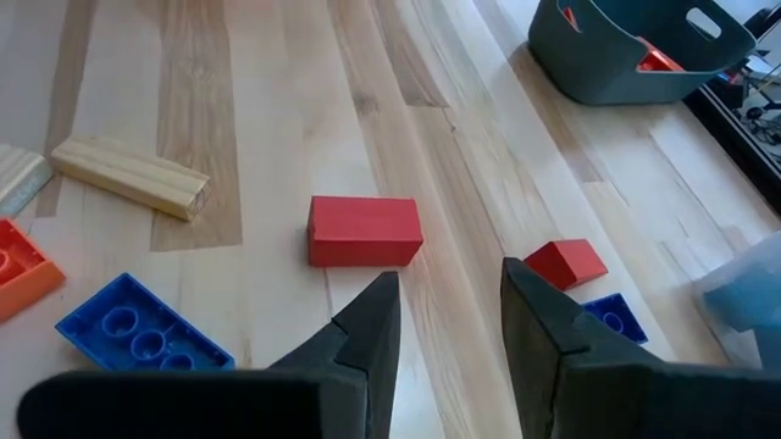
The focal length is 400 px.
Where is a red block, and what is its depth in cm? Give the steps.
Position in the image: (364, 229)
Edge pixels: (308, 231), (421, 231)
Size in the image = 421 - 308 = 113 px
Physical size: about 6.2 cm
Distance from the camera = focal length * physical size / size in the image = 400 * 6.2 / 113 = 21.9 cm
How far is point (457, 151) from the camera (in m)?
0.309
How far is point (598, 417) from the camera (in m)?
0.049
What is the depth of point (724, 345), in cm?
27.2
